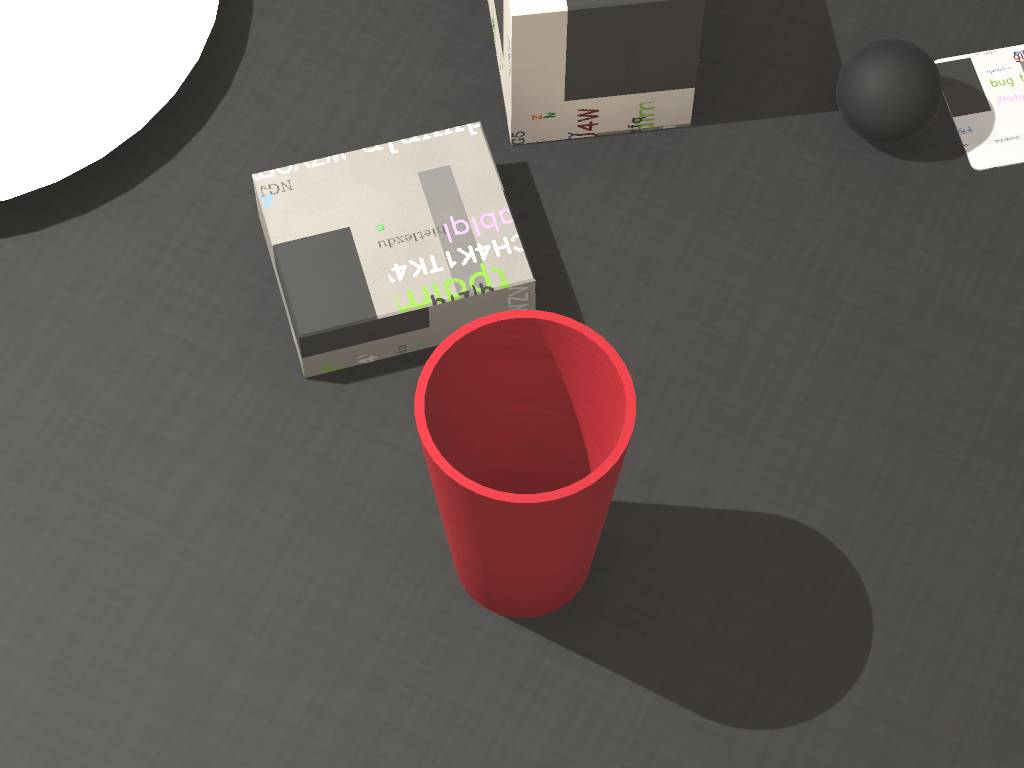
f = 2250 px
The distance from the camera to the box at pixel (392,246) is 81 centimetres.
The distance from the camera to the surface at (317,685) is 75 centimetres.
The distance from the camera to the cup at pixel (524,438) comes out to 75 centimetres.
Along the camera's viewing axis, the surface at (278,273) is 81 centimetres out.
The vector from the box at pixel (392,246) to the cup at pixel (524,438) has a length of 10 centimetres.
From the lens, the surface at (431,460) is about 68 centimetres away.
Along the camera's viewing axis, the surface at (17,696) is 75 centimetres out.
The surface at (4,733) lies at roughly 74 centimetres from the camera.
